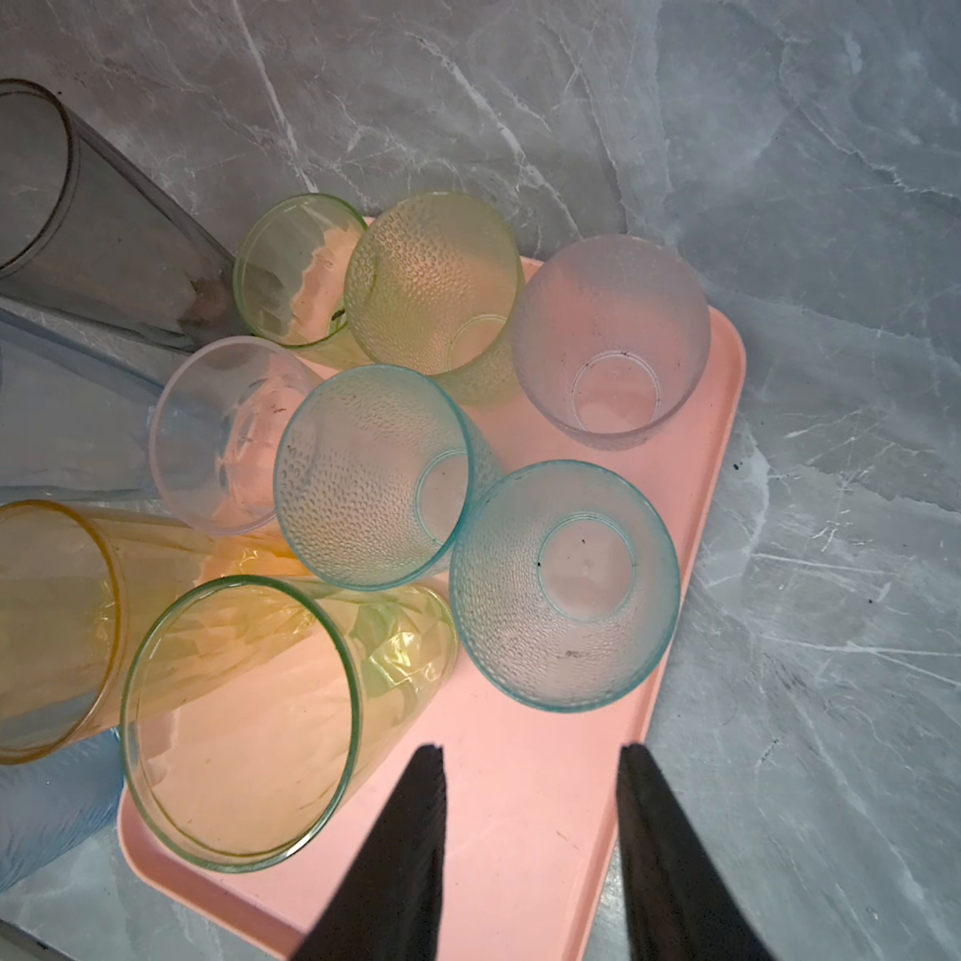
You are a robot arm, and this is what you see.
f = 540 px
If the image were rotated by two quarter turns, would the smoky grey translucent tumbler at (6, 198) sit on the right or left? Right.
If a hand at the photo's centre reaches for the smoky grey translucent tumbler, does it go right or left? Left.
